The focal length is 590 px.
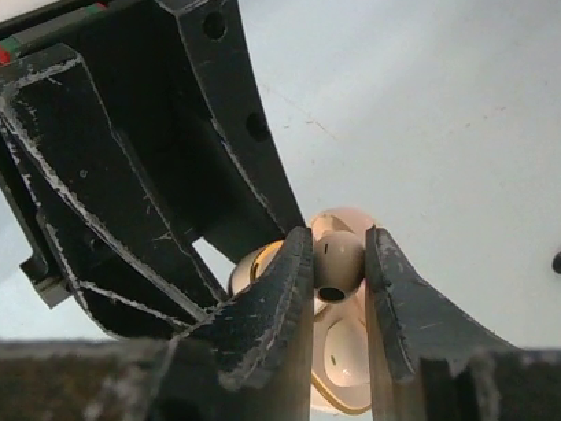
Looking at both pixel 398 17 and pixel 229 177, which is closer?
pixel 229 177

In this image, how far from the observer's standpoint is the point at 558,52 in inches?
18.06

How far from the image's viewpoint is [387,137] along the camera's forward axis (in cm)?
46.9

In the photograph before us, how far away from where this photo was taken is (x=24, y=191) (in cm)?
17.7

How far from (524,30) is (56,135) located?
43.6 cm

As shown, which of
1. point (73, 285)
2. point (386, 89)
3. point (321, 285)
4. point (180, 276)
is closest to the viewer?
point (321, 285)

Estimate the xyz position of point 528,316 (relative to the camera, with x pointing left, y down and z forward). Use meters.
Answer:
(-0.178, 0.076, 0.411)

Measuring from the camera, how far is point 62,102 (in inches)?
5.64

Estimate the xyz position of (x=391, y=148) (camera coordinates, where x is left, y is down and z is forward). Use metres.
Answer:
(-0.089, -0.050, 0.465)

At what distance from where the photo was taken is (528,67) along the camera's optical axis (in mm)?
461

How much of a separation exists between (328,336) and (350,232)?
31 millimetres

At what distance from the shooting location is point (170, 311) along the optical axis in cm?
17.9

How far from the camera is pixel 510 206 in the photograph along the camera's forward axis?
0.434 m

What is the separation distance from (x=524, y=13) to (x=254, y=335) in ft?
1.581

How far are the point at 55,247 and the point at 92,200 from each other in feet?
0.108

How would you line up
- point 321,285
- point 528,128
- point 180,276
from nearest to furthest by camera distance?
point 321,285 → point 180,276 → point 528,128

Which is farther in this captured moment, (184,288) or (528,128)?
(528,128)

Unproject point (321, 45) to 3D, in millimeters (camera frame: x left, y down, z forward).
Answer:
(-36, -143, 503)

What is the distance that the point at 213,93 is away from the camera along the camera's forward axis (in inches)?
6.62

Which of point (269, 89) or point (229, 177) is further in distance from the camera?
point (269, 89)

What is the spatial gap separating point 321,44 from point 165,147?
0.343 meters

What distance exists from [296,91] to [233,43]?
334 mm

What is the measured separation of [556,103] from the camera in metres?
0.448
